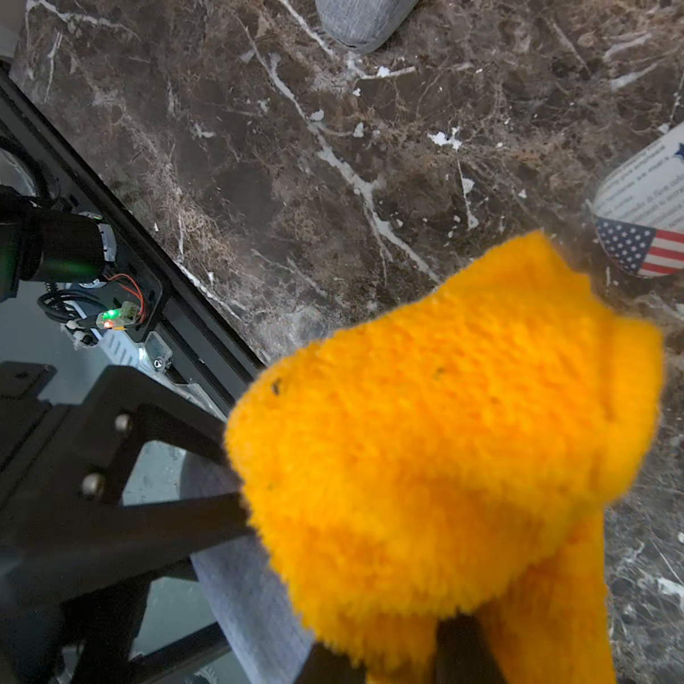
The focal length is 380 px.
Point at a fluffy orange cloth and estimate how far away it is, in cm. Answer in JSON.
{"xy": [436, 447], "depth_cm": 6.8}
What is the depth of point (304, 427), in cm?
7.0
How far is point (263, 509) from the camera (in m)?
0.07
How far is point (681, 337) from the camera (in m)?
0.22
